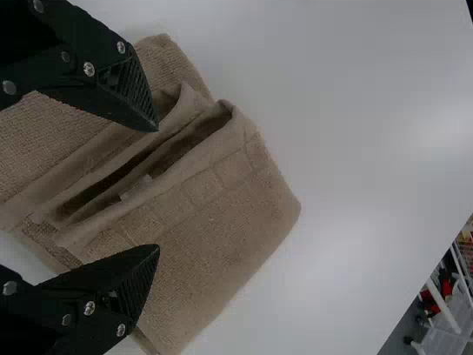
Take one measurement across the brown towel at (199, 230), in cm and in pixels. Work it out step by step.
Physical size ≈ 15.0 cm
Endpoints: (137, 165), (246, 280)
Size in pixels = √((246 - 137)² + (280 - 165)²) = 158 px
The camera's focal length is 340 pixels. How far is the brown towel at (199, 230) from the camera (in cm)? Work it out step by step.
Depth = focal length × physical size / size in pixels = 340 × 15.0 / 158 = 32.3 cm
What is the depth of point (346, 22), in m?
0.461
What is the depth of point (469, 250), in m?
1.433
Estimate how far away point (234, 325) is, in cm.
34.2
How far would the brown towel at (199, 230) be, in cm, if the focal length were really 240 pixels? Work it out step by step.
Depth = focal length × physical size / size in pixels = 240 × 15.0 / 158 = 22.8 cm
